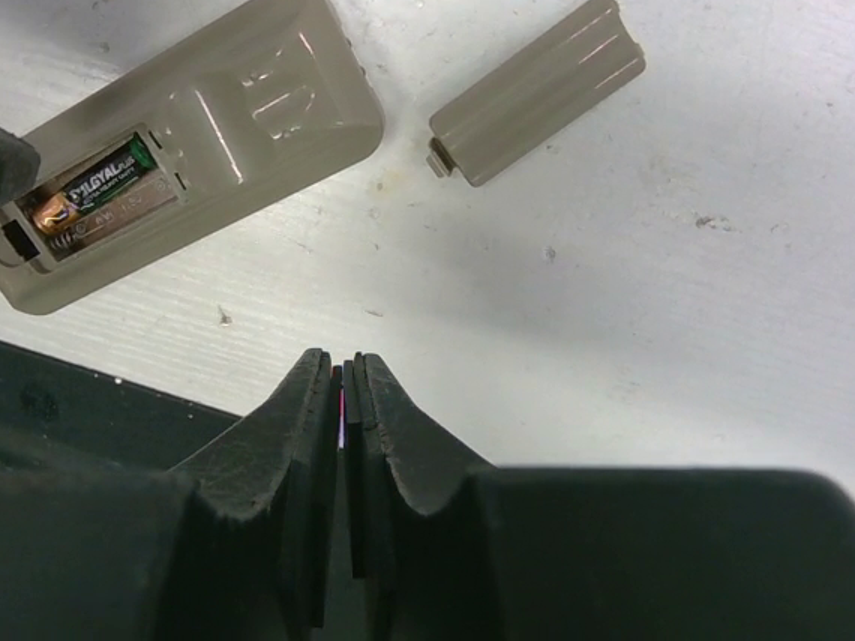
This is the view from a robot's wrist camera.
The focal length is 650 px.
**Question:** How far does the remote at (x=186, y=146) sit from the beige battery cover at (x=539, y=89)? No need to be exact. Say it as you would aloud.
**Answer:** four inches

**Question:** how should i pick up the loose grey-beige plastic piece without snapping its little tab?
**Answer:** grip it by its long sides

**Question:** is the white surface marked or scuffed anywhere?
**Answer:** yes, it has several small marks and specks on it.

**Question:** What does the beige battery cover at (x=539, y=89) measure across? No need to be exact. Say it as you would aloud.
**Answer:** one inch

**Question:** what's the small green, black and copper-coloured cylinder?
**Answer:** it's a battery.

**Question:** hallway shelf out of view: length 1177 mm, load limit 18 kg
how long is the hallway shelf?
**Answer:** the hallway shelf is 1177 mm long.

